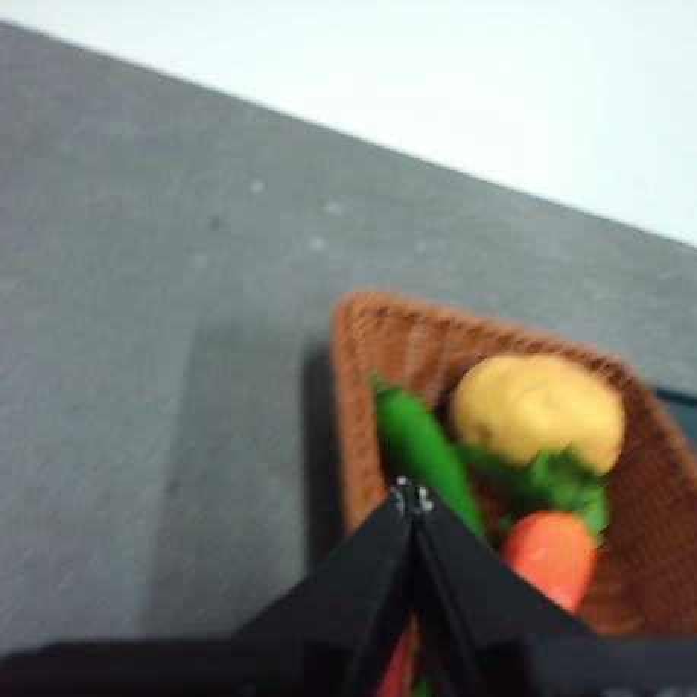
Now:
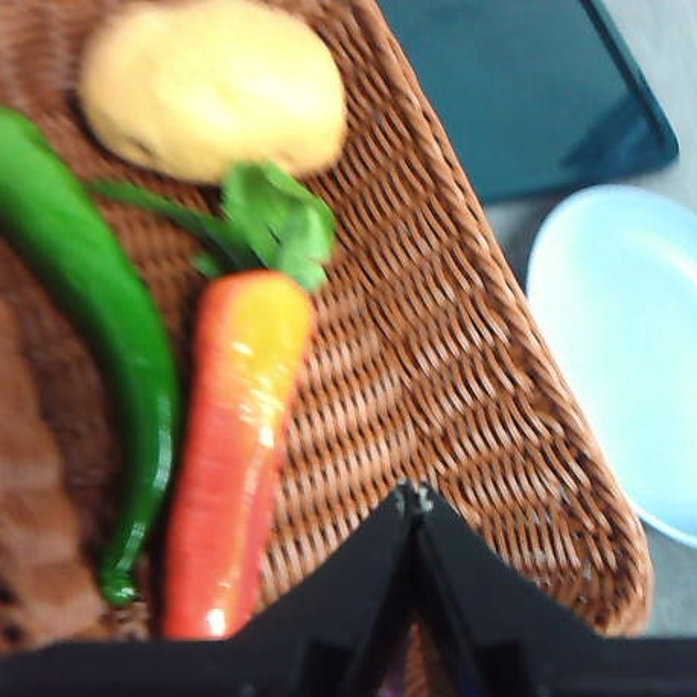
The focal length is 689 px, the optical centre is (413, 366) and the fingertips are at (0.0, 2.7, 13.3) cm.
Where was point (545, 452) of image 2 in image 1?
out of view
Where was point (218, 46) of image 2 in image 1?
[548, 376]
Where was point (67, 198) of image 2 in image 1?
[436, 445]
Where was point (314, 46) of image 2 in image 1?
[606, 391]
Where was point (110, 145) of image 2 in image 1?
[460, 433]
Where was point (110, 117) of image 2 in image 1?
[471, 411]
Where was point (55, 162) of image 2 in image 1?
[432, 427]
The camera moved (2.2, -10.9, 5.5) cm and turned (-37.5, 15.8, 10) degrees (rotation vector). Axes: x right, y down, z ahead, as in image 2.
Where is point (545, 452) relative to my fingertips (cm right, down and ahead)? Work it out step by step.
Match in image 1: out of view, so can't triangulate
Estimated depth ≈ 26.2 cm
Right of the camera = (x − centre x) × depth / focal length = (545 − 413) × 26.2 / 689 = 5.0 cm
Down from the camera = (y − centre y) × depth / focal length = (452 − 366) × 26.2 / 689 = 3.3 cm
From the fingertips = (right, down, depth) − fingertips = (5.0, 3.3, 26.2) − (0.0, 2.7, 13.3) = (5.0, 0.6, 12.9) cm
Would closing now pinch that exact spot? no
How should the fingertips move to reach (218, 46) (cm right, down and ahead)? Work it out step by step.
Match in image 1: (548, 376)
Lens distortion: small
With the camera's turn undone = (548, 376) rotated by (37.5, -15.8, -10) degrees = (311, -156)
Disparity in y = -156 − 46 = -202 px
Pixels from centre = -156 − 366 = -522 px
Depth = (focal length × move down − pixels from centre × move ahead) / disparity = (689 × (-10.9) − (-522) × 5.5) / (-202) = (-7510.1 − (-2871)) / (-202) = -4639.1 / (-202) = 23.0 cm
Right of the camera = (x − centre x) × depth / focal length = (218 − 413) × 23.0 / 689 = -6.5 cm
Down from the camera = (y − centre y) × depth / focal length = (46 − 366) × 23.0 / 689 = -10.7 cm
From the fingertips = (right, down, depth) − fingertips = (-6.5, -10.7, 23.0) − (0.0, 2.7, 13.3) = (-6.5, -13.4, 9.7) cm
Would closing now pinch that exact spot? no
